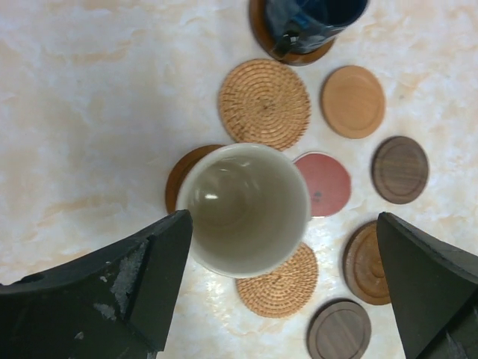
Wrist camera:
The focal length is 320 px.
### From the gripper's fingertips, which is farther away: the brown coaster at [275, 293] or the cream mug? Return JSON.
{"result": "brown coaster"}

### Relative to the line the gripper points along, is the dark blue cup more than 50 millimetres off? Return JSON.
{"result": false}

